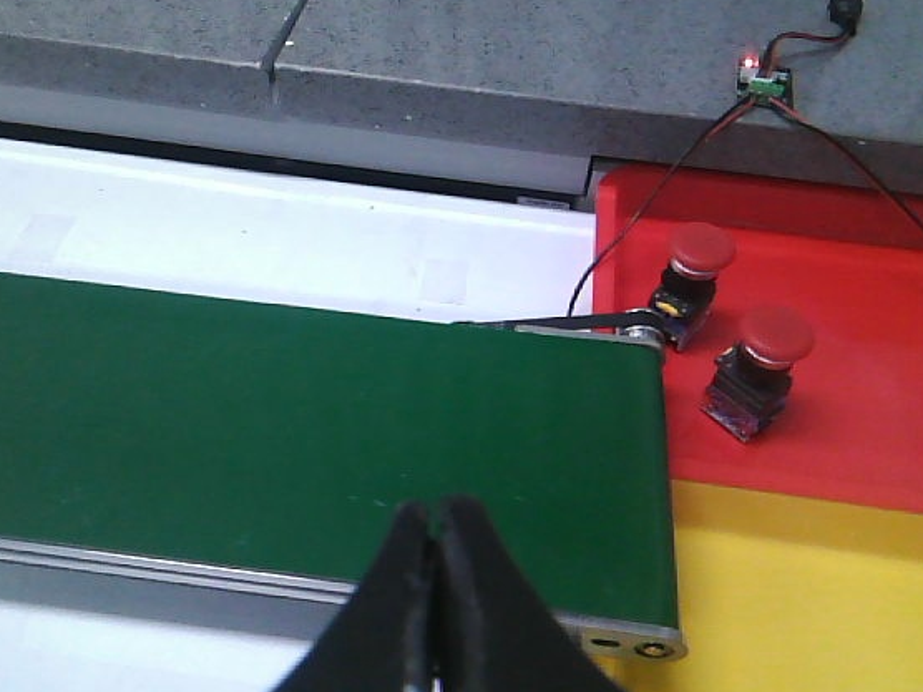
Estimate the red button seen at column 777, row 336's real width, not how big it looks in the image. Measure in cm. 3.6 centimeters
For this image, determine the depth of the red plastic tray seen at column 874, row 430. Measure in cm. 47.7 centimeters
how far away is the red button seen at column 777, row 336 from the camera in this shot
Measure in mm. 422 millimeters
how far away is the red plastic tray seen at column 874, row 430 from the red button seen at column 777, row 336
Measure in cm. 11.0 centimeters
